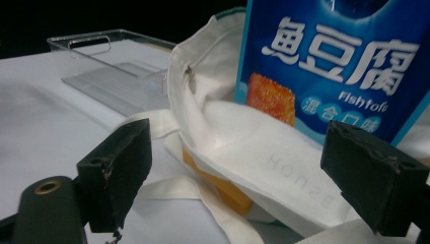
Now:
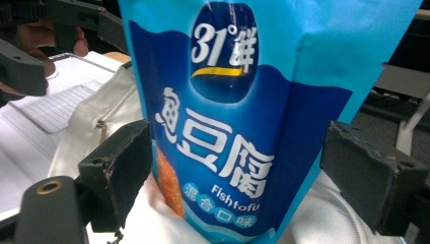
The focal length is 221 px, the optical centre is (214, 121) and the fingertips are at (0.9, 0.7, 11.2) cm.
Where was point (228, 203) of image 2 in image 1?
[359, 105]
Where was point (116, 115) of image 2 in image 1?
[201, 64]
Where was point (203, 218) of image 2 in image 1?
[320, 129]
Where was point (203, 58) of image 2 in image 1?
out of view
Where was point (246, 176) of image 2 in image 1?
[386, 71]
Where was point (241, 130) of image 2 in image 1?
[376, 35]
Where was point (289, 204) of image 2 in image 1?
[421, 98]
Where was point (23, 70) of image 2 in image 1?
out of view
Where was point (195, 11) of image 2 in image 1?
out of view
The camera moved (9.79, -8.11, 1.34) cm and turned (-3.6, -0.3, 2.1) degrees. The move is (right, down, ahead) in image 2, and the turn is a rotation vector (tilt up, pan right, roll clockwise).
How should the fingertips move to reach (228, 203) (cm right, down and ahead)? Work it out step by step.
Match in image 1: (359, 105)
Lens distortion: small
Without the rotation = (359, 105) rotated by (3.6, 0.3, -2.1) degrees = (361, 85)
Shift in x = 361 - 228 = 133 px
Pixels from centre = 361 - 214 = 147 px
Depth = (focal length × move right - pixels from centre × move ahead) / shift = (221 × 9.79 - 147 × 1.34) / 133 = (2163.59 - 196.98) / 133 = 1966.61 / 133 = 14.8 cm
Right of the camera = (x - centre x) × depth / focal length = (228 - 214) × 14.8 / 221 = 0.9 cm
Down from the camera = (y - centre y) × depth / focal length = (203 - 121) × 14.8 / 221 = 5.5 cm
Offset = (right, down, depth) - fingertips = (0.9, 5.5, 14.8) - (0.9, 0.7, 11.2) = (0.0, 4.8, 3.6) cm
If I closed now, would that point be between the fingertips? no
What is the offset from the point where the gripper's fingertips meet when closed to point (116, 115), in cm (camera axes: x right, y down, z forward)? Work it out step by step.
Match in image 1: (201, 64)
Lens distortion: small
Without the rotation = (201, 64) rotated by (3.6, 0.3, -2.1) degrees = (200, 49)
Shift in x = 200 - 116 = 84 px
Pixels from centre = 200 - 214 = -14 px
Depth = (focal length × move right - pixels from centre × move ahead) / shift = (221 × 9.79 - (-14) × 1.34) / 84 = (2163.59 - (-18.76)) / 84 = 2182.35 / 84 = 26.0 cm
Right of the camera = (x - centre x) × depth / focal length = (116 - 214) × 26.0 / 221 = -11.5 cm
Down from the camera = (y - centre y) × depth / focal length = (115 - 121) × 26.0 / 221 = -0.7 cm
Offset = (right, down, depth) - fingertips = (-11.5, -0.7, 26.0) - (0.9, 0.7, 11.2) = (-12.4, -1.4, 14.8) cm
If I closed now, would that point be between the fingertips? no
